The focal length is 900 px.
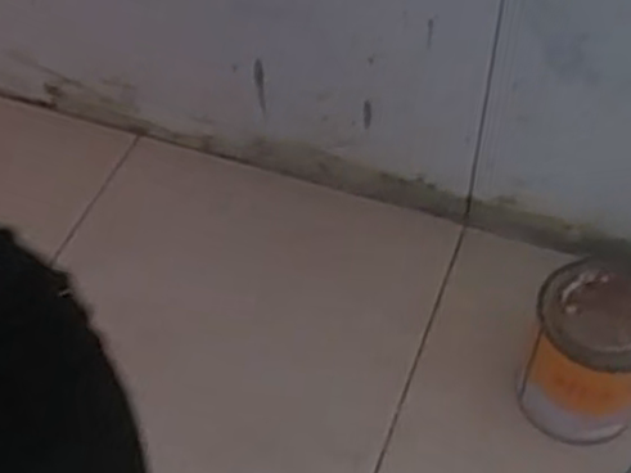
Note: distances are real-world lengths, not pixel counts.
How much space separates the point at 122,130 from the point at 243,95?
0.142m

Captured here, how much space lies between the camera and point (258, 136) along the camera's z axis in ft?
2.315

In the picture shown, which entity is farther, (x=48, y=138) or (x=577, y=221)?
(x=48, y=138)

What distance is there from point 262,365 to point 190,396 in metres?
0.055

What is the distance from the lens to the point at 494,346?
0.628 m

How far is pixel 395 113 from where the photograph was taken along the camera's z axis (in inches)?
24.65

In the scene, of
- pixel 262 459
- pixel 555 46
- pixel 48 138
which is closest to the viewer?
pixel 555 46

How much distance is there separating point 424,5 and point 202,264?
0.895 ft

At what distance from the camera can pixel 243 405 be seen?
0.618 meters

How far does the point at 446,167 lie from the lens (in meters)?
0.653

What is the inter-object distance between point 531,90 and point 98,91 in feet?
1.181

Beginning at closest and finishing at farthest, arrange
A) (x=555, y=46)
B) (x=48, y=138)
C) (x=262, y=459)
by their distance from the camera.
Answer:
(x=555, y=46)
(x=262, y=459)
(x=48, y=138)

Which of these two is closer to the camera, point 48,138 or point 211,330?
point 211,330

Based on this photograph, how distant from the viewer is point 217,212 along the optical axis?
73.5cm

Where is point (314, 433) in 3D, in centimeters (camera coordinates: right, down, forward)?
(-0.1, 13.3, 60.4)

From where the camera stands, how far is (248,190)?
733mm

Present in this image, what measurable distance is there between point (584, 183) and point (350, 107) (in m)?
0.170

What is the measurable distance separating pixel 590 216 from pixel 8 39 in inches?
18.83

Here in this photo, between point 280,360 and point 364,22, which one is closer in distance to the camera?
point 364,22

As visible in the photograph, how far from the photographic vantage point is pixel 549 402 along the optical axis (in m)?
0.558

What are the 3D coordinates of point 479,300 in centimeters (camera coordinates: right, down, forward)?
(11.9, 4.6, 65.0)

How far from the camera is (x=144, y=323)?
2.138 ft

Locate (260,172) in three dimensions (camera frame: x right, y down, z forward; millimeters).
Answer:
(-45, -52, 734)
